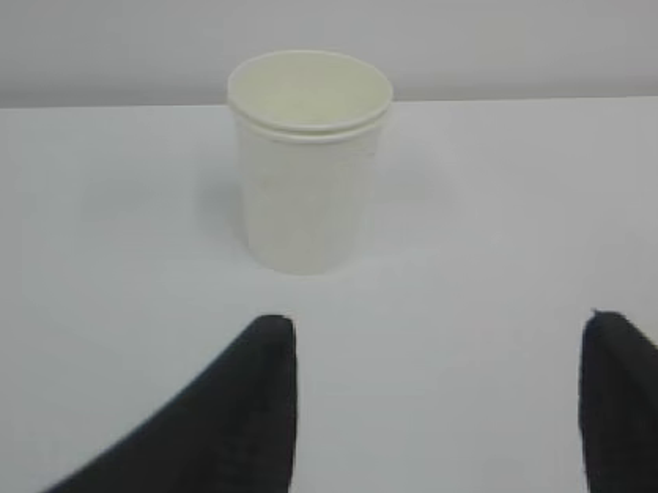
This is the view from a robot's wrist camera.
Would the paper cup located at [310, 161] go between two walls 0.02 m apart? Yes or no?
No.
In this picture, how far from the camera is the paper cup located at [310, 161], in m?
Around 0.316 m.
